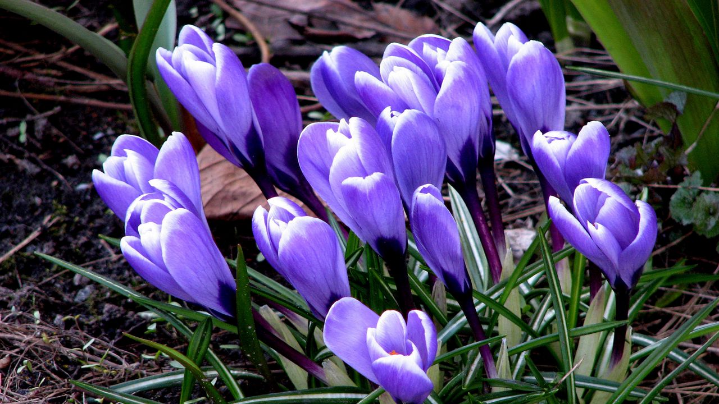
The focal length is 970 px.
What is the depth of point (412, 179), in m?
0.27
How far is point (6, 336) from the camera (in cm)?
36.4
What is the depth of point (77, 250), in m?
0.43
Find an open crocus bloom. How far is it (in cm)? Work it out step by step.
Pixel: (608, 230)
Edge pixels: (574, 189), (641, 273)
Apparent size = √((641 - 574)² + (273 - 189)²) = 107 px
Real size ≈ 2.8 cm
Depth = focal length × real size / apparent size = 970 × 2.8 / 107 = 25.4 cm
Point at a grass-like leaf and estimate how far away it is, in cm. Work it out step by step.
Pixel: (560, 318)
Edge pixels: (541, 232), (573, 403)
Apparent size = √((573 - 541)² + (403 - 232)²) = 174 px
Real size ≈ 5.1 cm
Depth = focal length × real size / apparent size = 970 × 5.1 / 174 = 28.4 cm
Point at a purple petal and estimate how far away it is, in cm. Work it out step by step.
Pixel: (277, 120)
Edge pixels: (264, 63), (290, 188)
Apparent size = √((290 - 264)² + (188 - 63)²) = 128 px
Real size ≈ 4.0 cm
Depth = focal length × real size / apparent size = 970 × 4.0 / 128 = 30.3 cm
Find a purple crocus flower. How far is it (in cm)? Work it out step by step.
Pixel: (216, 99)
Edge pixels: (180, 31), (271, 192)
Apparent size = √((271 - 180)² + (192 - 31)²) = 185 px
Real size ≈ 5.6 cm
Depth = focal length × real size / apparent size = 970 × 5.6 / 185 = 29.4 cm
